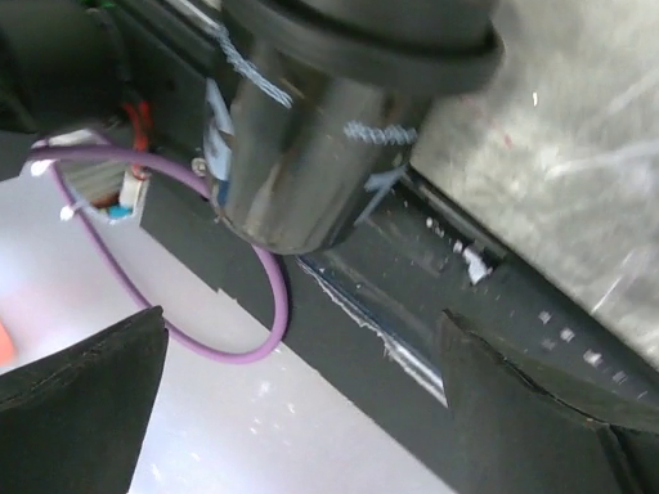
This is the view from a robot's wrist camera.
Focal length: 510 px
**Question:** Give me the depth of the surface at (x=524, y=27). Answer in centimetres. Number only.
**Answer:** 17.3

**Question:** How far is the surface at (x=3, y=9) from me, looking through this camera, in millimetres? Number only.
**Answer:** 210

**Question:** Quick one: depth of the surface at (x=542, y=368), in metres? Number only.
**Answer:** 0.100

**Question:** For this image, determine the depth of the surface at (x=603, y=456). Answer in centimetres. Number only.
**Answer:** 6.4

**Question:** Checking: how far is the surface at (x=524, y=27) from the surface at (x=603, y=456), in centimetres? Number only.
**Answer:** 15.1

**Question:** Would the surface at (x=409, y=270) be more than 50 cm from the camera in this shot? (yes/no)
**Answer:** No

